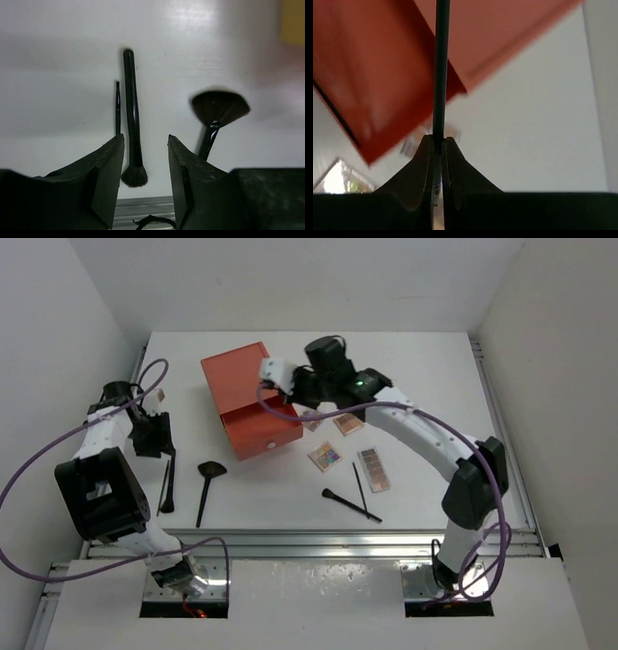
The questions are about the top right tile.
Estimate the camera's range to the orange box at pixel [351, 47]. 10.8 inches.
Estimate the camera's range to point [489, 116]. 17.8 inches.
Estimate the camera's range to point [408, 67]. 12.0 inches.
